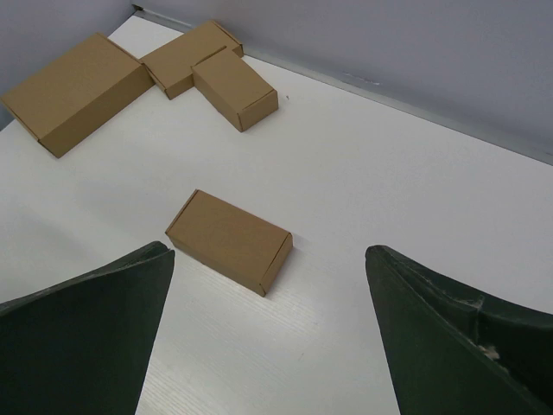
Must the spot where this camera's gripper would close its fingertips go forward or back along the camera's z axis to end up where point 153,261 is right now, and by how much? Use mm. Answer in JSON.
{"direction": "back", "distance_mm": 26}

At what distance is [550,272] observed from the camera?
50.3cm

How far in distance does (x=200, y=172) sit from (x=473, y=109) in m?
0.528

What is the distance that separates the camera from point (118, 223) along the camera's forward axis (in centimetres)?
61.3

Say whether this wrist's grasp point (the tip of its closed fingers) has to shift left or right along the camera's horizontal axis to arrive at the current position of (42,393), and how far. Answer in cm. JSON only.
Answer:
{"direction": "left", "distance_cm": 4.5}

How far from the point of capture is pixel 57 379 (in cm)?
7.0

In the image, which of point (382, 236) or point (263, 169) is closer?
point (382, 236)

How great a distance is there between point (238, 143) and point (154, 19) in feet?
1.649

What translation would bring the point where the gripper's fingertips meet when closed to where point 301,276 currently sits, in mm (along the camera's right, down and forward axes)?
(45, 94, 388)

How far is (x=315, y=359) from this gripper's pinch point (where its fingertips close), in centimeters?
39.2

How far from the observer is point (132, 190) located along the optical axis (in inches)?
25.32

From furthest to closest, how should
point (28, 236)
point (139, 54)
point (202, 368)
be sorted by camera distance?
point (139, 54) → point (28, 236) → point (202, 368)

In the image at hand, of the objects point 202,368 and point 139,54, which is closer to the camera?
point 202,368

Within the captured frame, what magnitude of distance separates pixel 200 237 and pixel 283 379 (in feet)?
0.786

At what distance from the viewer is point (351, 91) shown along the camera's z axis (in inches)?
27.79

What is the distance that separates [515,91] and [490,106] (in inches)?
1.96

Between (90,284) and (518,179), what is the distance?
679mm

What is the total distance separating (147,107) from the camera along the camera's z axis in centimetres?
74.1

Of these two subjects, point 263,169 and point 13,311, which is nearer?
point 13,311

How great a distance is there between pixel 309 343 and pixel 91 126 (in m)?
0.613

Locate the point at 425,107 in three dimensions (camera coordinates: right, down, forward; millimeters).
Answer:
(299, -192, 666)

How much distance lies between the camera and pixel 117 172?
2.187ft

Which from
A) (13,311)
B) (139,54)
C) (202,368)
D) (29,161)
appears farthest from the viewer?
(139,54)

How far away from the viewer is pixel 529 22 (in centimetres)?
47.6

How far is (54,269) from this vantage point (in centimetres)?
58.3

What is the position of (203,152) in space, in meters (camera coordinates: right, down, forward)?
(-0.139, -0.103, 0.668)

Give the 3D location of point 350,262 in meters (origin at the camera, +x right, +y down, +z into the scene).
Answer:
(0.121, 0.091, 0.539)
